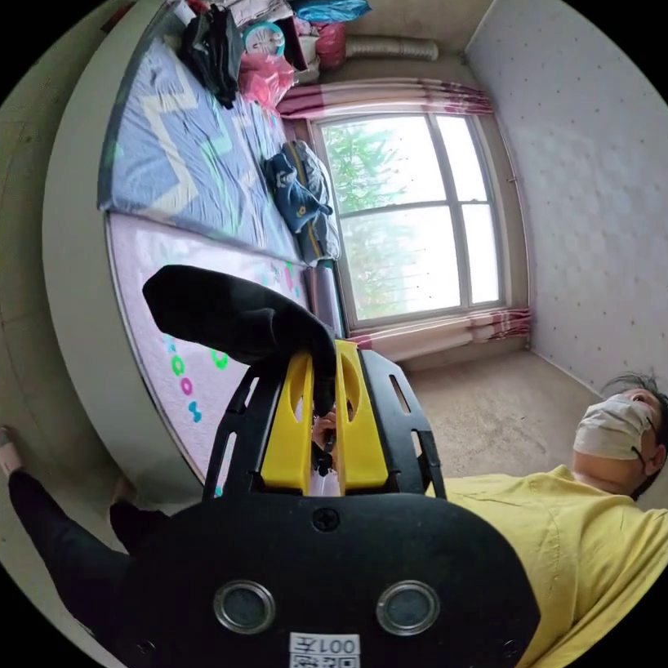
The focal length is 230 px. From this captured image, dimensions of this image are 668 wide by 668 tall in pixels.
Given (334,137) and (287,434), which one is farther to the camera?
(334,137)

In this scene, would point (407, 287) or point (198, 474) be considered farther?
point (407, 287)

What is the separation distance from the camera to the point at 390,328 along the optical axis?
7.989 ft

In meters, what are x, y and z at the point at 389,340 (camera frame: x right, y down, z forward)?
(0.546, 0.065, 2.238)

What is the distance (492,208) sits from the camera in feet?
6.86

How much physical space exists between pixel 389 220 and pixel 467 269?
1047 mm

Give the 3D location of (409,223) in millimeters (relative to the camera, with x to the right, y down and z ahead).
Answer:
(831, -1229, 2315)

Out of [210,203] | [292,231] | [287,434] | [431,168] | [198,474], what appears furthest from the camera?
[431,168]

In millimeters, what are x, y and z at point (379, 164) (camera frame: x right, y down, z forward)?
(498, -1891, 2151)

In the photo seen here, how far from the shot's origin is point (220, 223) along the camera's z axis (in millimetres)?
578

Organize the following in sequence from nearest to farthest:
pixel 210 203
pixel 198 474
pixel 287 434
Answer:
pixel 287 434
pixel 198 474
pixel 210 203

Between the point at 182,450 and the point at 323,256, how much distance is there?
1.50 m

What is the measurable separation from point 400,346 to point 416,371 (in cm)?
54.6

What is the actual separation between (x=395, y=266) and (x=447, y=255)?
63.3 centimetres

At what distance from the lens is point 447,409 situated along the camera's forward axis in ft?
6.01

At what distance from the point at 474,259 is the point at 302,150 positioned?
2.15 meters

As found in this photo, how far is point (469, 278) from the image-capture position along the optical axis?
2.38 metres

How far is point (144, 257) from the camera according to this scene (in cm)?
35.3

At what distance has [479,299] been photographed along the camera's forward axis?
2.46 metres

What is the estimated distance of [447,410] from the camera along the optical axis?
5.969 ft

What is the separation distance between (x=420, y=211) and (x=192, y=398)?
2676 millimetres

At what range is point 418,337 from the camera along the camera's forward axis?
2219 mm

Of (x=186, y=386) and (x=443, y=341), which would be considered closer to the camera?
(x=186, y=386)
